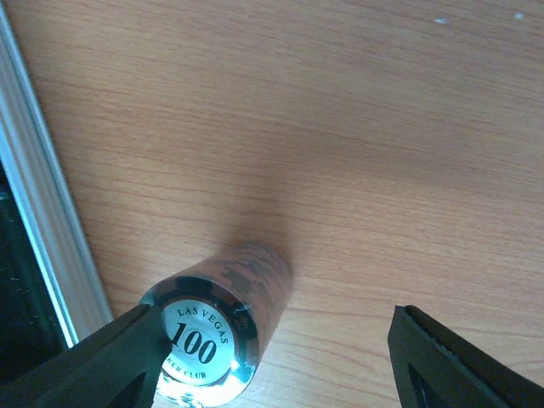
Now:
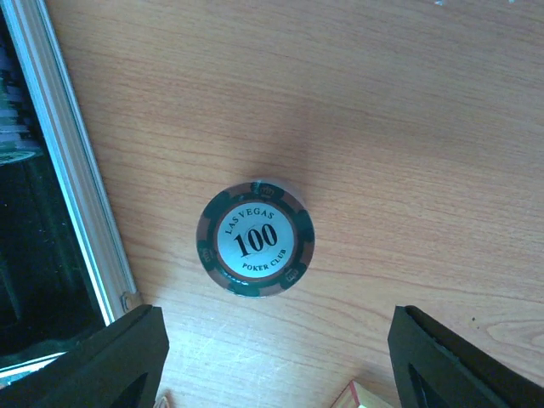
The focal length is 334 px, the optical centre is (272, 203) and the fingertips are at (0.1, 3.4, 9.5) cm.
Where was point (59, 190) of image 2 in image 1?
[26, 239]
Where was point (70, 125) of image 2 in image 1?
[41, 165]
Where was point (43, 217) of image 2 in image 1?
[15, 262]
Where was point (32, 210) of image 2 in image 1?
[4, 256]
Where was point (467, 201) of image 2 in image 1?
[479, 232]
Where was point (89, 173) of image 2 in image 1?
[64, 215]
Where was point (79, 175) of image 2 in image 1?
[50, 219]
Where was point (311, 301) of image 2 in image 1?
[312, 345]
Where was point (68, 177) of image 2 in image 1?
[36, 223]
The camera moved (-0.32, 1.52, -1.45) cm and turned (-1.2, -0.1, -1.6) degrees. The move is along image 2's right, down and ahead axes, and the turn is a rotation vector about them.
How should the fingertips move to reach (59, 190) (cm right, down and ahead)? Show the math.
Same point in image 1: (26, 239)
Lens distortion: small
Corrected for the turn = (26, 239) rotated by (1.2, 0.1, 1.6) degrees = (27, 225)
Disparity in y = 225 - 190 = 35 px
Pixels from centre = 225 - 203 = 22 px
Depth = (focal length · move down - pixels from centre · move ahead) / disparity = (334 · 1.52 - 22 · (-1.45)) / 35 = (507.68 - (-31.9)) / 35 = 539.58 / 35 = 15.4 cm
Right of the camera ≈ -10.0 cm
Down from the camera ≈ -0.6 cm
Offset = (right, down, depth) - fingertips = (-10.0, -0.6, 15.4) - (0.1, 3.4, 9.5) = (-10.1, -4.0, 5.9) cm
Would closing now pinch that exact spot? no
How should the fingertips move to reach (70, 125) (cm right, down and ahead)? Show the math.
Same point in image 1: (41, 165)
Lens distortion: small
Corrected for the turn = (41, 165) rotated by (1.2, 0.1, 1.6) degrees = (42, 152)
Disparity in x = 42 - 70 = -28 px
Pixels from centre = 42 - 272 = -230 px
Depth = (focal length · move right - pixels from centre · move ahead) / disparity = (334 · (-0.32) - (-230) · (-1.45)) / (-28) = (-106.88 - 333.5) / (-28) = -440.38 / (-28) = 15.7 cm
Right of the camera = (x - centre x) · depth / focal length = (70 - 272) · 15.7 / 334 = -9.5 cm
Down from the camera = (y - centre y) · depth / focal length = (125 - 203) · 15.7 / 334 = -3.7 cm
Offset = (right, down, depth) - fingertips = (-9.5, -3.7, 15.7) - (0.1, 3.4, 9.5) = (-9.6, -7.1, 6.2) cm
Would closing now pinch that exact spot? no
